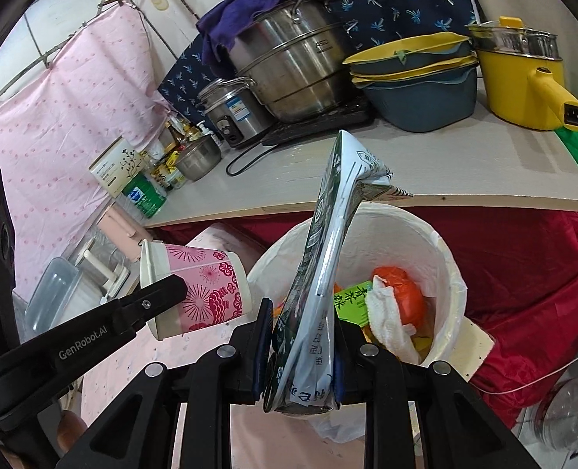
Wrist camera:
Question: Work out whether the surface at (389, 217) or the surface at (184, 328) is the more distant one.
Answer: the surface at (389, 217)

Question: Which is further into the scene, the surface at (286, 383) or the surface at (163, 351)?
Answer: the surface at (163, 351)

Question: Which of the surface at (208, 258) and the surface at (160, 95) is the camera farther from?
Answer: the surface at (160, 95)

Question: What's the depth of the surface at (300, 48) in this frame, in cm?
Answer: 36.4 centimeters

